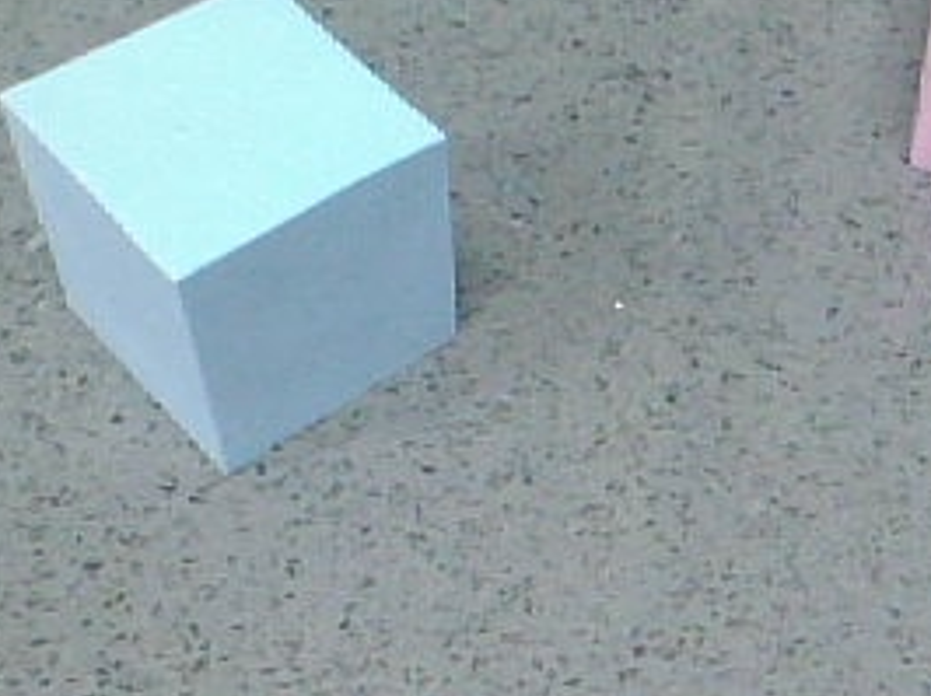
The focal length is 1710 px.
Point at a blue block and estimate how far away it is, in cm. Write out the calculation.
Position in the image: (239, 197)
Endpoints: (163, 21), (343, 404)
Size in pixels = sqrt((343 - 163)**2 + (404 - 21)**2) = 423 px
Real size ~ 8.3 cm
Depth = focal length * real size / size in pixels = 1710 * 8.3 / 423 = 33.6 cm
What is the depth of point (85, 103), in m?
0.325
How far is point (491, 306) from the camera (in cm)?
38.4
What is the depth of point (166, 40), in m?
0.337
